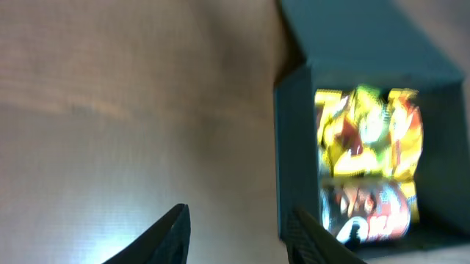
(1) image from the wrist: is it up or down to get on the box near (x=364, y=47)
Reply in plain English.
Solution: Needs to go up.
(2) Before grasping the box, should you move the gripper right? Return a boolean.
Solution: true
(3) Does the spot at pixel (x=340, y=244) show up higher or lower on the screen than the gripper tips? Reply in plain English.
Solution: In the camera image, the spot at pixel (x=340, y=244) appears lower than the gripper tips.
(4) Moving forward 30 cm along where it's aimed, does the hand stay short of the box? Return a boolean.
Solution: false
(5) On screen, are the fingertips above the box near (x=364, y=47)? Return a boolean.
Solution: False.
